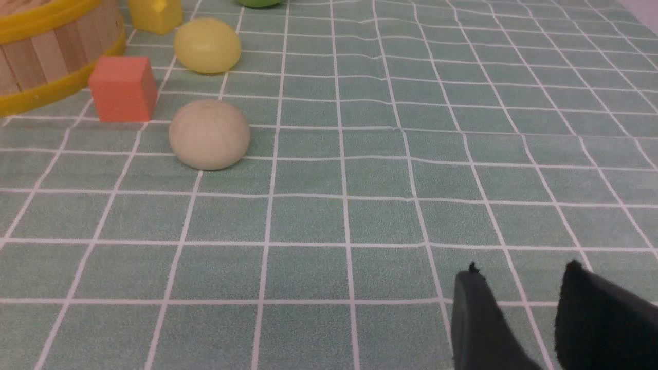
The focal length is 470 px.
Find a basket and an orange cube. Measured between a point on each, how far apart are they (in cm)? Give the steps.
Basket: at (58, 32), depth ≈ 34.3 cm
Orange cube: at (122, 81), depth ≈ 33.0 cm
Offset in the image plane ≈ 6.6 cm
Depth offset = 34.3 − 33.0 = 1.3 cm
Total distance = √(offset in the image plane² + depth offset²) = √(6.6² + 1.3²) = 6.7 cm
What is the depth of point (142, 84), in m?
0.337
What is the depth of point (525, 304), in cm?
25.0
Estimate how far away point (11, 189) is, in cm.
29.5
